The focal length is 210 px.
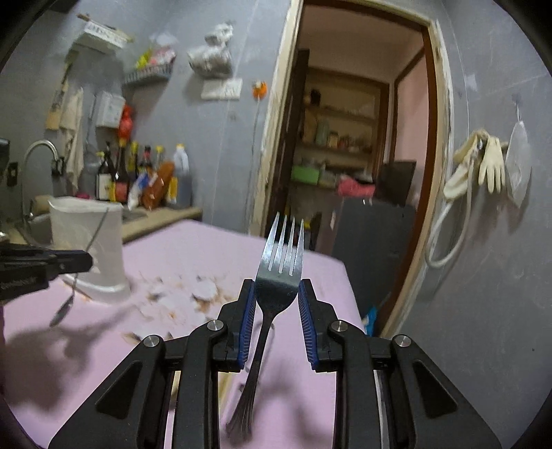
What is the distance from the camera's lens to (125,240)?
0.433 meters

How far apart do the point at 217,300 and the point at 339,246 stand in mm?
955

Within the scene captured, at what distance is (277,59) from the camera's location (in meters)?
0.652

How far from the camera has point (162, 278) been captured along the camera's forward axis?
0.313m

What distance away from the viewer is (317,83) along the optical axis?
176.5 centimetres

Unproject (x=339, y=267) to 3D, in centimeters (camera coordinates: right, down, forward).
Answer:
(15.7, 8.7, 48.6)

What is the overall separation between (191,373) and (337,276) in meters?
0.416

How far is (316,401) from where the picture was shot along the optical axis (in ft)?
0.492

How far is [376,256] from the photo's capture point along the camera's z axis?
3.732 feet

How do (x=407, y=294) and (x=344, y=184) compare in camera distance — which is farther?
(x=344, y=184)

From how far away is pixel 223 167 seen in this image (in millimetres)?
787

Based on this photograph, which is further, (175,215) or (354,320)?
(175,215)

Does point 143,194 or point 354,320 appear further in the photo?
point 143,194

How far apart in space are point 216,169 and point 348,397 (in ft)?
2.754

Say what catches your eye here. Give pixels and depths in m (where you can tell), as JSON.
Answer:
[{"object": "holder", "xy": [90, 242]}, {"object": "steel fork", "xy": [281, 263], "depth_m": 0.134}]

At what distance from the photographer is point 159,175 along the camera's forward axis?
708 mm

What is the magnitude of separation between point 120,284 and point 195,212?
0.576 meters

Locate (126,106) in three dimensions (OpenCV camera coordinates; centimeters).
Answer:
(-70.1, -59.1, 70.0)
